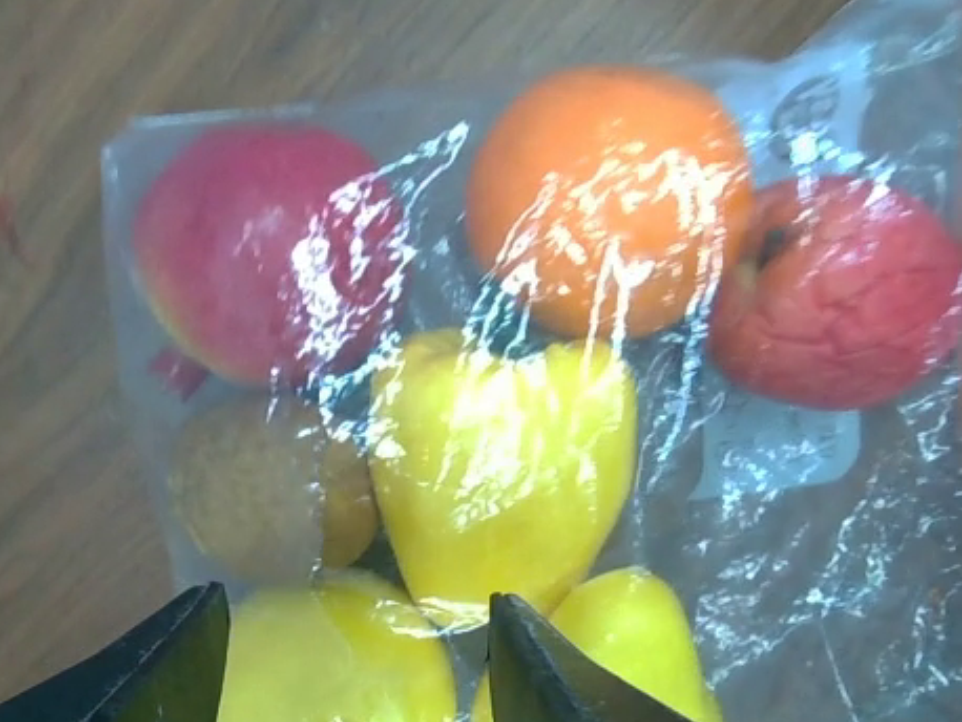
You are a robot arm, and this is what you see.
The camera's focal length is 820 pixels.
Query: From the camera's view, to catch the orange ball before it topples sideways into the red fruit at pixel (272, 225), put the support on its right or left side?
Result: Left
Query: On a slide of this picture viewed from its printed side, which way from the red fruit at pixel (272, 225) is the orange ball, left or right?
Result: Right
